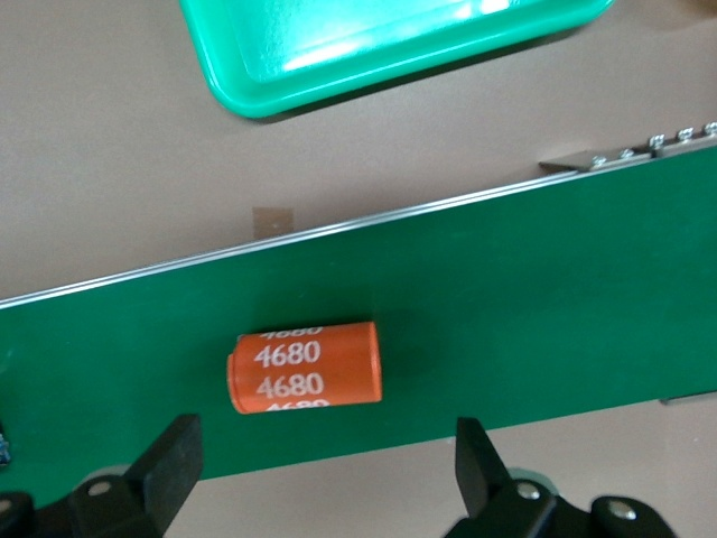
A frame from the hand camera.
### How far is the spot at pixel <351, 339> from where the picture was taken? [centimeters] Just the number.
23.0

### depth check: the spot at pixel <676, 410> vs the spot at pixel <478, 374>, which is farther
spot at pixel <676, 410>

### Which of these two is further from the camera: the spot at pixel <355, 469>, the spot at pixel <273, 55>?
spot at pixel <355, 469>

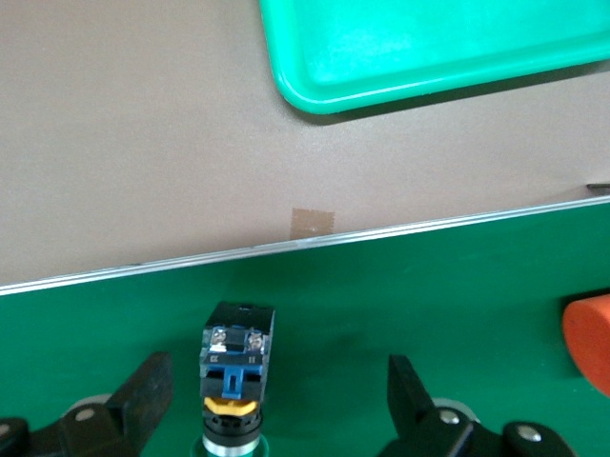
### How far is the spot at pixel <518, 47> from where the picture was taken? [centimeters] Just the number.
23.7

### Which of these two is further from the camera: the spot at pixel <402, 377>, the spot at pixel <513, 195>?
spot at pixel <513, 195>

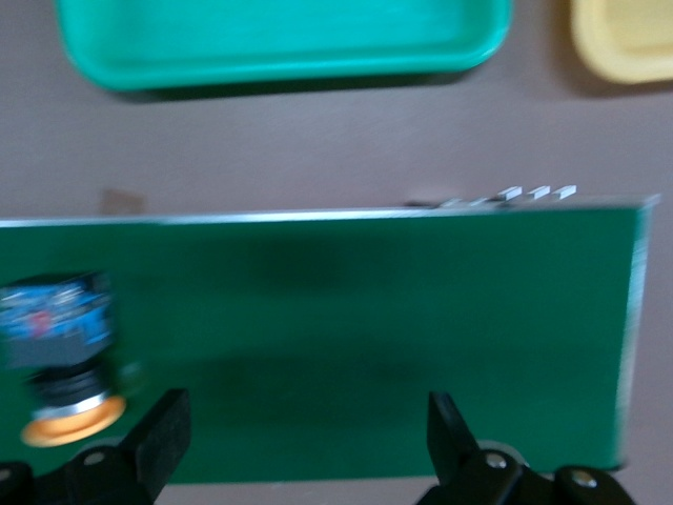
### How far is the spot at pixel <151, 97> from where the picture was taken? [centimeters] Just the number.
25.7

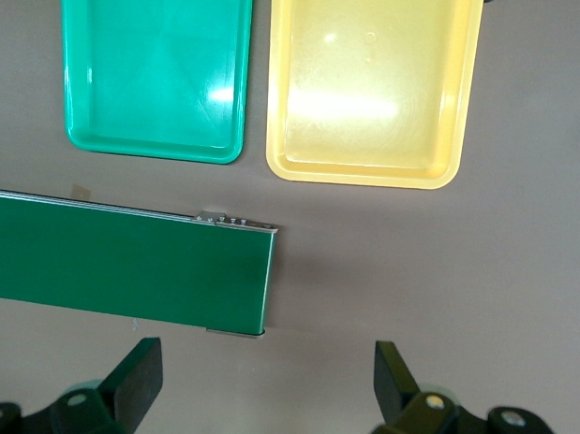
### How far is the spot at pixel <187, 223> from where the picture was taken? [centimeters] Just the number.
48.1

